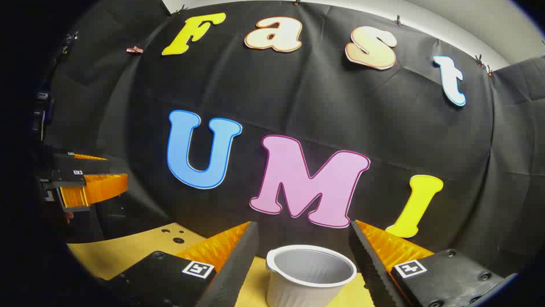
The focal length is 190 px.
Operator: Tell me the distance from the viewpoint to the spot at pixel 285,13.
[A] 21.4 centimeters [B] 34.6 centimeters [C] 56.1 centimeters
Robot: [C] 56.1 centimeters
Operator: Tell me the distance from the viewpoint to the spot at pixel 265,114.
[A] 103.7 centimeters [B] 33.8 centimeters [C] 59.2 centimeters [D] 181.7 centimeters
Robot: [C] 59.2 centimeters
Operator: Tell me the distance from the viewpoint to the spot at pixel 451,213.
[A] 43.3 centimeters [B] 186.2 centimeters [C] 89.8 centimeters [D] 20.9 centimeters
Robot: [A] 43.3 centimeters
Operator: Tell me the distance from the viewpoint to the spot at pixel 204,66.
[A] 34.5 centimeters [B] 116.5 centimeters [C] 63.4 centimeters
Robot: [C] 63.4 centimeters
Operator: Tell me the distance from the viewpoint to the spot at pixel 313,218.
[A] 56.7 centimeters [B] 28.0 centimeters [C] 114.8 centimeters [D] 232.5 centimeters
Robot: [A] 56.7 centimeters
Operator: Tell me the distance from the viewpoint to the spot at pixel 352,118.
[A] 25.8 centimeters [B] 51.7 centimeters
Robot: [B] 51.7 centimeters
